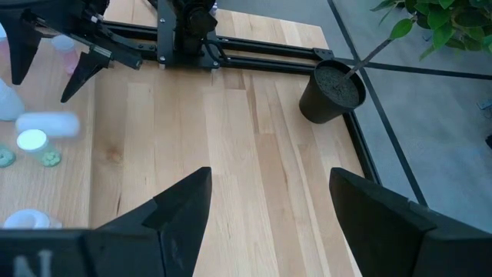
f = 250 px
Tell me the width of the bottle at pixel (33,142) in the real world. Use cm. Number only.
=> 2.5
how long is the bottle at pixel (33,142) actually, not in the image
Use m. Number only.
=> 0.058
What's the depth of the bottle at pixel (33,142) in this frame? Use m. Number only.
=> 0.276
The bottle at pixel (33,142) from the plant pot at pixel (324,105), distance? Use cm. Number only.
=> 46.3
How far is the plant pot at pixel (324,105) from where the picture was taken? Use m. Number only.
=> 0.500
